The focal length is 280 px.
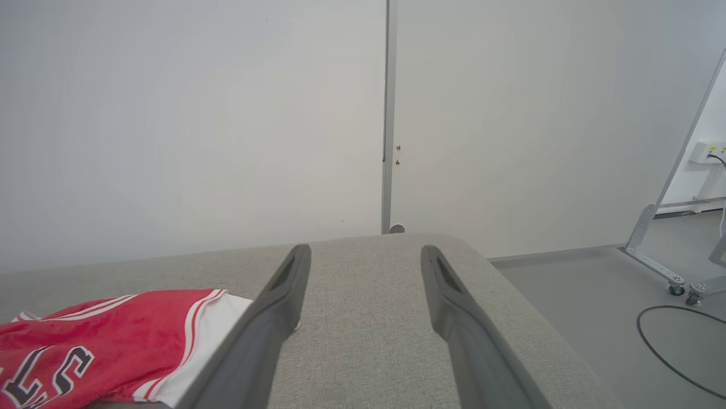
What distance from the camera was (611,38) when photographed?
620 mm

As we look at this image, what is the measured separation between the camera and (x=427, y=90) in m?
0.60

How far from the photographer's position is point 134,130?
0.51m

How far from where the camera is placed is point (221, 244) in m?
0.64

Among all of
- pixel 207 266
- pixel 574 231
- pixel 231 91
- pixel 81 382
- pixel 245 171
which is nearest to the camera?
pixel 81 382

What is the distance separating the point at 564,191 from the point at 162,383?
0.95 m

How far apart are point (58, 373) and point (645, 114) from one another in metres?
1.21

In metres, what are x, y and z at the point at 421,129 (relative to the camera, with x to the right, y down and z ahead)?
(0.136, -0.165, 0.632)

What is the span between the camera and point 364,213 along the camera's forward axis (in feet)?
2.23

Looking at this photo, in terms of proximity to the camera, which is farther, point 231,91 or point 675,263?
point 675,263

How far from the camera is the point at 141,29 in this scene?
0.45 meters

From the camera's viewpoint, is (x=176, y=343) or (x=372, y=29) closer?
(x=176, y=343)

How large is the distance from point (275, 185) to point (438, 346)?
451mm

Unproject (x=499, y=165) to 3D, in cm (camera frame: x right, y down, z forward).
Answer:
(35.2, -9.6, 70.9)

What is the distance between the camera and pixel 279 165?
1.941 feet

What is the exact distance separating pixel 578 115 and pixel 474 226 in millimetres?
378

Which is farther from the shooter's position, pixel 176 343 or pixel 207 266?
pixel 207 266

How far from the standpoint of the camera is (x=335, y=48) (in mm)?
520

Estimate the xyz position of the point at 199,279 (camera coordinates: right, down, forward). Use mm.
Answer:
(-231, 109, 399)

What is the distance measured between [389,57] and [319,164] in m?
0.26

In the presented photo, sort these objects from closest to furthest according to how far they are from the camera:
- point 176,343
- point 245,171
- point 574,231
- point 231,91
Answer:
1. point 176,343
2. point 231,91
3. point 245,171
4. point 574,231

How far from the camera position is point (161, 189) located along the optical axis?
0.57 m

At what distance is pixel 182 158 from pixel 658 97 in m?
1.18
